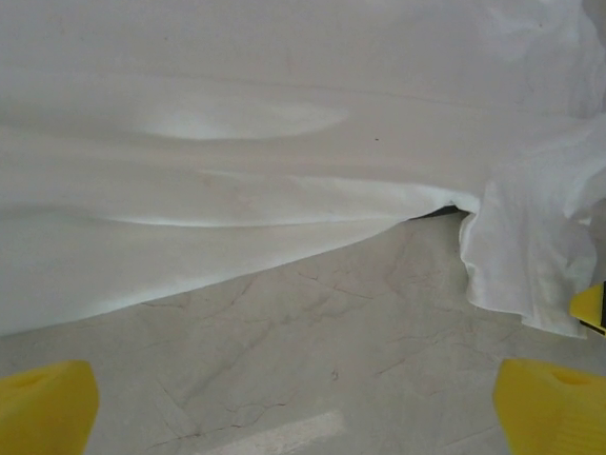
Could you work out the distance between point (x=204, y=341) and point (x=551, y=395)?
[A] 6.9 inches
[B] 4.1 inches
A
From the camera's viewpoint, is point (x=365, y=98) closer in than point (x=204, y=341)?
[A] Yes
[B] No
B
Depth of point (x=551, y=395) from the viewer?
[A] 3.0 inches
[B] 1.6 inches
A
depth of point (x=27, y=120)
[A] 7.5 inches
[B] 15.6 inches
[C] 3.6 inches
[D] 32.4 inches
A
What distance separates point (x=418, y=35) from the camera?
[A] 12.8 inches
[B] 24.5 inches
A
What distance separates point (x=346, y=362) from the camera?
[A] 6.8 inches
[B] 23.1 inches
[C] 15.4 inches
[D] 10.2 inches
D
